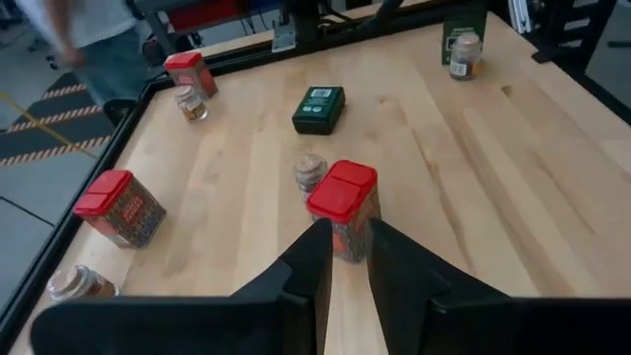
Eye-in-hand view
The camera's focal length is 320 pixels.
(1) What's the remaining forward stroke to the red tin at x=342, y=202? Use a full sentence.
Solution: The red tin at x=342, y=202 lies ahead of the gripper tips, along the gripper axis, by 156 millimeters.
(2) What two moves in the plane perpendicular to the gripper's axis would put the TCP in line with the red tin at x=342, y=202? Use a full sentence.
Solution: To line the gripper up with the red tin at x=342, y=202 in its own frame, it should move 10 millimeters right and 56 millimeters down.
